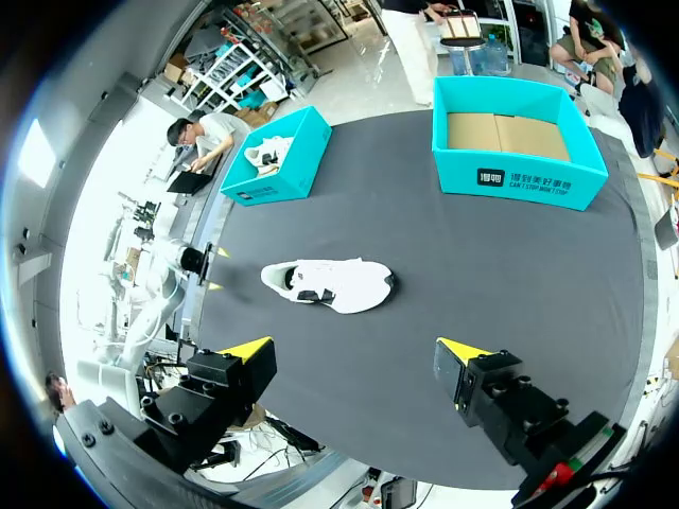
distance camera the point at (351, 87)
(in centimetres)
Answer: 217.2
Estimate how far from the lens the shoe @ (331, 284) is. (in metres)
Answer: 0.482
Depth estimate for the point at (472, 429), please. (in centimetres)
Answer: 29.6
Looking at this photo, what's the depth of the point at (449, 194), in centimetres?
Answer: 45.8
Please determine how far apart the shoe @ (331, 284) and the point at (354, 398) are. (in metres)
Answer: 0.262
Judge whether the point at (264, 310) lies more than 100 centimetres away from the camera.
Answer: no
